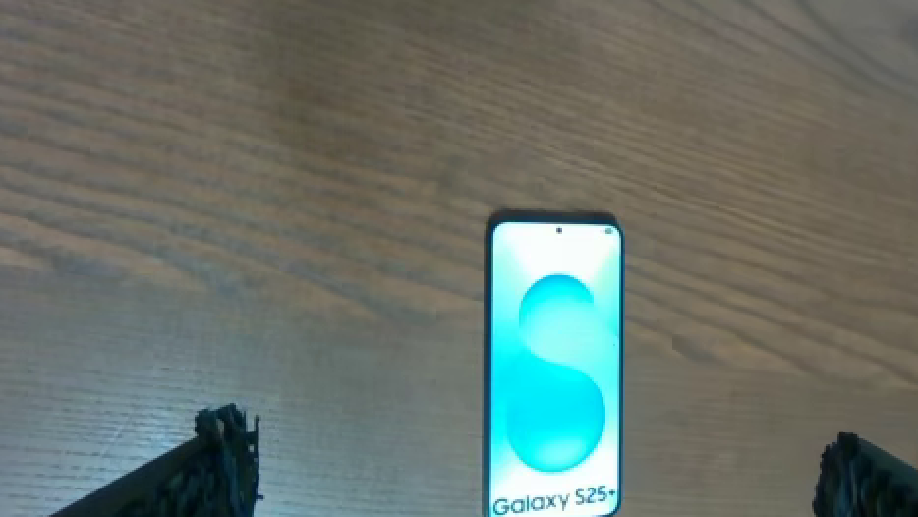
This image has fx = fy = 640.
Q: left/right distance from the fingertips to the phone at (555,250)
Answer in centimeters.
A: 1 cm right.
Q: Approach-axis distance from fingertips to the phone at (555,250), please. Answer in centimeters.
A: 23 cm.
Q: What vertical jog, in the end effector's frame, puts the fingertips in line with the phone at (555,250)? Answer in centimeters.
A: 8 cm down.
